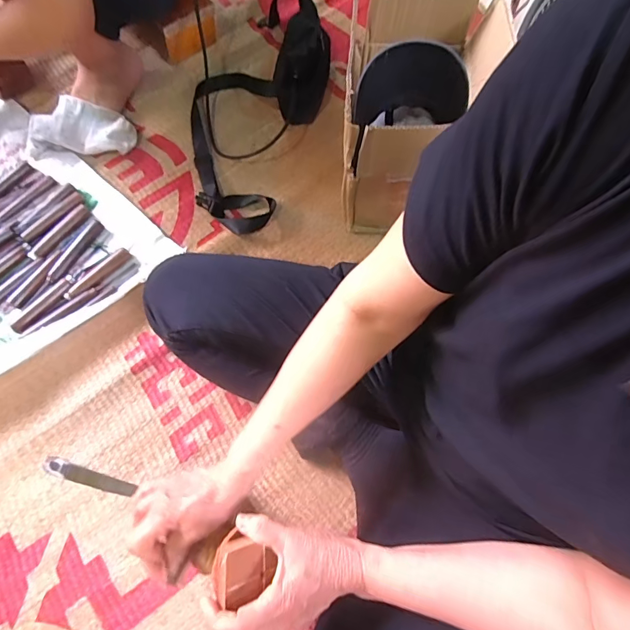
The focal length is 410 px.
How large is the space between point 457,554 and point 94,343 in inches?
20.78

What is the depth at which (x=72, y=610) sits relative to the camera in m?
0.49

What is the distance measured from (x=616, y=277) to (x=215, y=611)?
37.3cm

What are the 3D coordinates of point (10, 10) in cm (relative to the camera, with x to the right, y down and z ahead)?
(-38.4, -38.5, 49.2)

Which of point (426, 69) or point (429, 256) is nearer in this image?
point (429, 256)

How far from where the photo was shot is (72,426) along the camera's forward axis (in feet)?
1.82

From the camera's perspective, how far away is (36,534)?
1.688ft

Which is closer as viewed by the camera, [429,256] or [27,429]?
[429,256]

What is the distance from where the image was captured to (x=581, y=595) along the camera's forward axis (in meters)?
0.34

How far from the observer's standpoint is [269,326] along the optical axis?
1.561 ft

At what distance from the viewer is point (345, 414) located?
1.698ft

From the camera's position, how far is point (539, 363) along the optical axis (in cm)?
23.1

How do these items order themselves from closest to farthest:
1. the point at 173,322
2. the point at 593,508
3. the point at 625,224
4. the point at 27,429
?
the point at 625,224 < the point at 593,508 < the point at 173,322 < the point at 27,429

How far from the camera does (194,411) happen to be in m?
0.58

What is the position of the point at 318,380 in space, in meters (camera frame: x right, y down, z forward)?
(0.002, 0.061, 0.388)

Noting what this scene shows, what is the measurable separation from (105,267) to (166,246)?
3.84 inches

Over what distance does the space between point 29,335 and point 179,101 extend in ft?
1.56

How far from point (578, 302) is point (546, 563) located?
0.28 meters

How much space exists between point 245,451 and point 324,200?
1.475 ft

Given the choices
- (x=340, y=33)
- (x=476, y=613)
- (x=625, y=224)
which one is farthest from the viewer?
(x=340, y=33)

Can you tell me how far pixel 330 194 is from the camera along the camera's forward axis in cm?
69.8

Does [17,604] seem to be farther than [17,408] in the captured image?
No

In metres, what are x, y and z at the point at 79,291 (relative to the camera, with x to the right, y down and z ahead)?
(-0.356, -0.035, 0.602)
